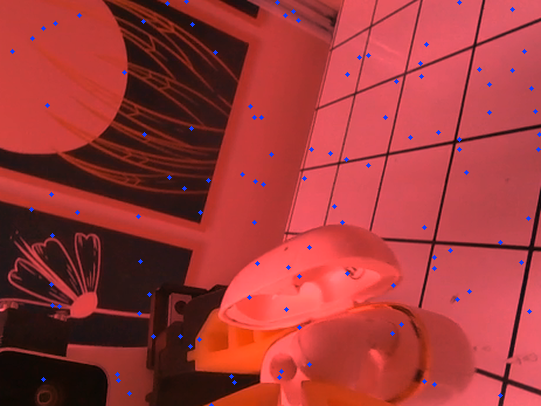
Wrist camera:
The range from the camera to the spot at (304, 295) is 11.9 centimetres.
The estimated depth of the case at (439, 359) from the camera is 10.1 centimetres.
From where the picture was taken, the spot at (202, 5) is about 75.1 centimetres away.
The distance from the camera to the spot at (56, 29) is 66.2 centimetres.
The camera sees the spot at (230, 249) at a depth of 74.8 centimetres.
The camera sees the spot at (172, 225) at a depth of 71.5 centimetres.
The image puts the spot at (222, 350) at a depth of 14.4 centimetres.
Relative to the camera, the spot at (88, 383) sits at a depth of 14.2 centimetres.
